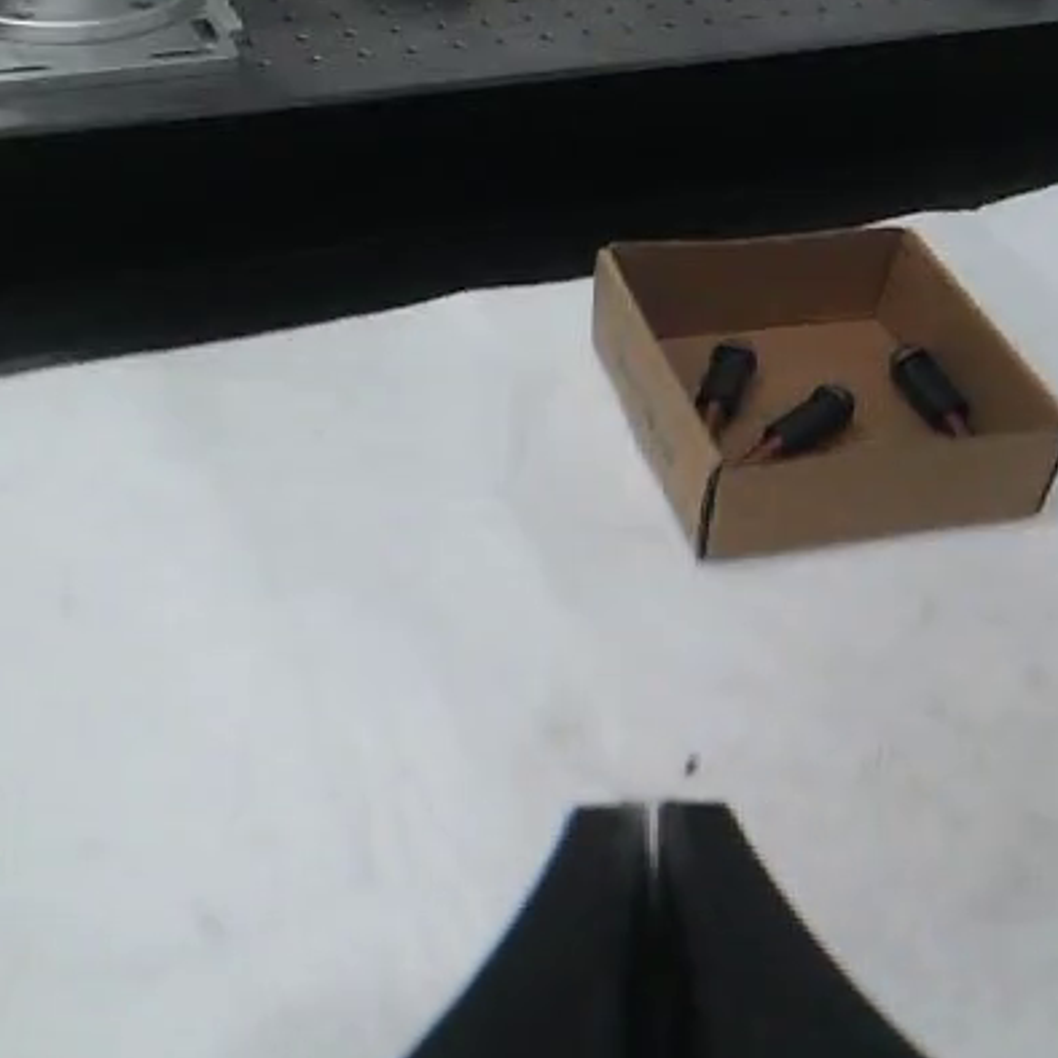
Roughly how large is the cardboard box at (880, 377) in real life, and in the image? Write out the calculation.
Actual size ≈ 18.0 cm
Opposite edges: (624, 406), (1025, 362)
Apparent size = √((1025 − 624)² + (406 − 362)²) = 403 px
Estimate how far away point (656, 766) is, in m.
0.466
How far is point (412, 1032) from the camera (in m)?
0.386
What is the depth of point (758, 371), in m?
0.646
